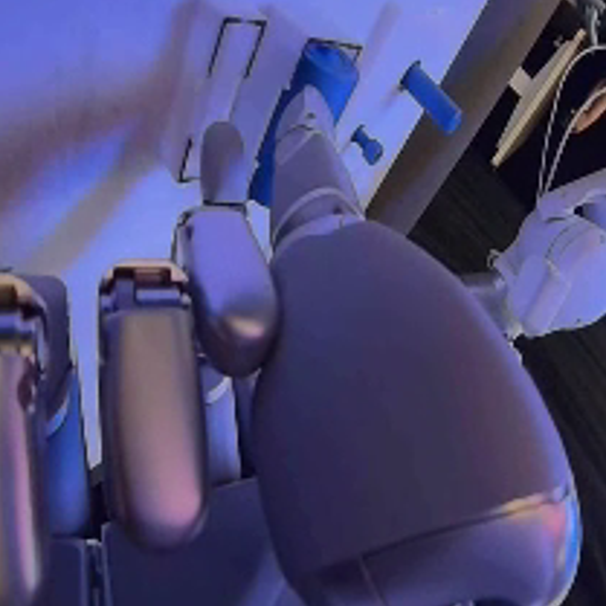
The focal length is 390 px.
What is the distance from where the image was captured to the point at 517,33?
0.42 meters

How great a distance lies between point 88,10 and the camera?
0.08 m

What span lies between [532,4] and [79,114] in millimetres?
524

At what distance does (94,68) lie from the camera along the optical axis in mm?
92

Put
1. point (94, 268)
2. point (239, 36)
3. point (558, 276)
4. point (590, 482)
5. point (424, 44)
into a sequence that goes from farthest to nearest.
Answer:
1. point (590, 482)
2. point (558, 276)
3. point (424, 44)
4. point (94, 268)
5. point (239, 36)

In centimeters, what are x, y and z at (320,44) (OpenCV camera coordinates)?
(0.7, -7.6, 13.0)

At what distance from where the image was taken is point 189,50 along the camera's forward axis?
0.11m

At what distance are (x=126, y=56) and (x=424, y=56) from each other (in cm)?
21.8

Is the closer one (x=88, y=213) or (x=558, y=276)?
(x=88, y=213)

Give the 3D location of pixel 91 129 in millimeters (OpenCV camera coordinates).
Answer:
(-66, -42, 105)

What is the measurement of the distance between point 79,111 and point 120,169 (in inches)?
1.14

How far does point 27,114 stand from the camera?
0.09 m

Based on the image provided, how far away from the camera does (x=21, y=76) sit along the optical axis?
0.252ft

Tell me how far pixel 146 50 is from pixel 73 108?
1.03 inches

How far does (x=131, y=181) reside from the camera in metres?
0.13

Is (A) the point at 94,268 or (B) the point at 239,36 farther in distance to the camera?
(A) the point at 94,268

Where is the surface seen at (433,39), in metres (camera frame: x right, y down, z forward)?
(0.092, -0.145, 0.236)

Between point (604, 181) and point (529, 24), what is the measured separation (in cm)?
25.1

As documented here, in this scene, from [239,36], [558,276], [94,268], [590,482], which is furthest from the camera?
[590,482]

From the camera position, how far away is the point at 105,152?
0.379 ft

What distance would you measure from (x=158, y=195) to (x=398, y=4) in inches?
5.83

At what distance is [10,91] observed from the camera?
7.7 cm
